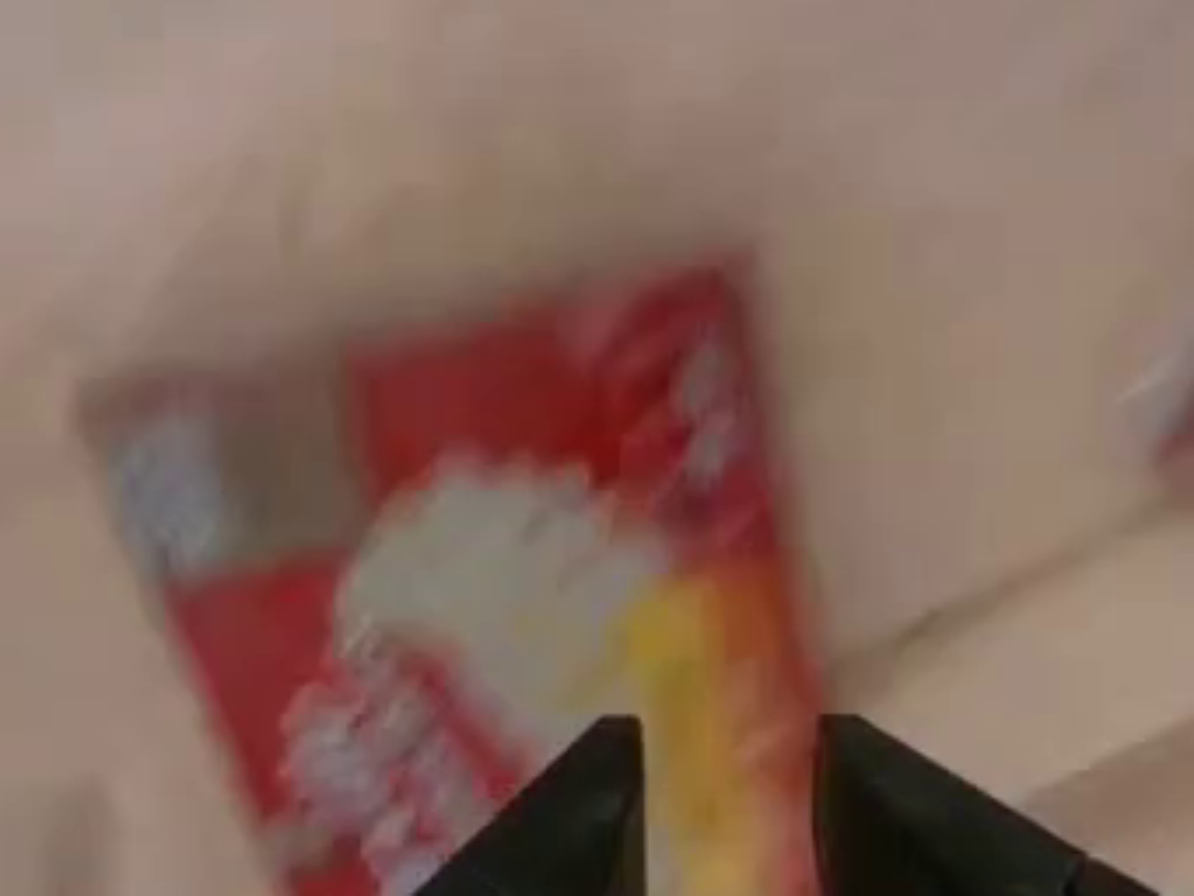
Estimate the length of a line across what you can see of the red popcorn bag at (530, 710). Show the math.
Real size ≈ 9.6 cm
Edges: (235, 768), (805, 657)
Size in the image = √((805 - 235)² + (768 - 657)²) = 581 px
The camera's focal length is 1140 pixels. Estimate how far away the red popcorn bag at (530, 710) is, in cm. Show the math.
Depth = focal length · real size / size in the image = 1140 · 9.6 / 581 = 18.8 cm
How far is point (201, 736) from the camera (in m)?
0.204
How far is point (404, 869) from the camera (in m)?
0.196
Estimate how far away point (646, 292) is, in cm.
16.3
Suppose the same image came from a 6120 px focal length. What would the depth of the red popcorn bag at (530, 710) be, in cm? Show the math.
Depth = focal length · real size / size in the image = 6120 · 9.6 / 581 = 101.1 cm
